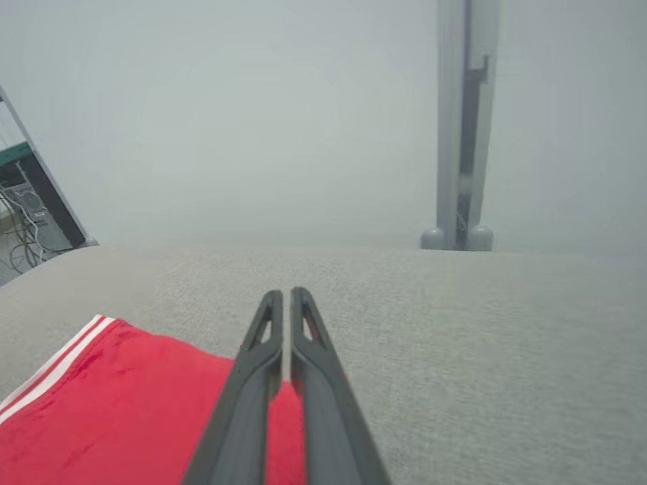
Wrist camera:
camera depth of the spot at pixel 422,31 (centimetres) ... 49.6
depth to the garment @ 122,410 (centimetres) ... 18.3
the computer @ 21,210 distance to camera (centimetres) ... 119.9
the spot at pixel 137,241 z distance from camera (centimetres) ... 86.8
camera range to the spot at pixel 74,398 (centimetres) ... 19.2
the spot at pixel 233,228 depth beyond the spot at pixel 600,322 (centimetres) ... 52.2
